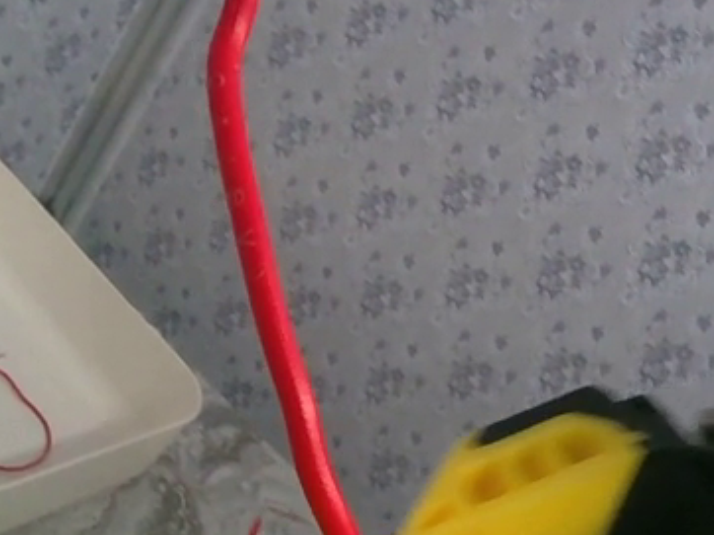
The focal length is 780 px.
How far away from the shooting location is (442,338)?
736 mm

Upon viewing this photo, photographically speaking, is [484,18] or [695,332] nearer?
[695,332]

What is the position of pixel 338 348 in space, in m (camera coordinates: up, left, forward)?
(-0.082, 0.019, 0.781)

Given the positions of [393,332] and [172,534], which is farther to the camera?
[393,332]

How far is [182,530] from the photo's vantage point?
0.581m

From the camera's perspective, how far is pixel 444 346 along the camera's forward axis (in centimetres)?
73.6

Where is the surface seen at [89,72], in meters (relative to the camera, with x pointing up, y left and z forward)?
(0.203, 0.278, 0.808)

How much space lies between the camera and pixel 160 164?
849 mm

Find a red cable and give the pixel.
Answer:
(267, 275)

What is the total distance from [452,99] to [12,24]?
40.0 centimetres

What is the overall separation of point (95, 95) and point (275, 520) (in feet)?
1.589

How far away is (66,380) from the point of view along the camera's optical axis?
630 mm

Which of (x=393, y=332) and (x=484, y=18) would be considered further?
(x=393, y=332)

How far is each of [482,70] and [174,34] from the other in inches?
13.13

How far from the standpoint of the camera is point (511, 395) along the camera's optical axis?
28.11 inches

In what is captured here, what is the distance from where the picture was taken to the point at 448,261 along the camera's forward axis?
0.728 m

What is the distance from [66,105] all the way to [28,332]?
28.0 centimetres

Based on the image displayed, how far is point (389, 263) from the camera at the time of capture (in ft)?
2.468
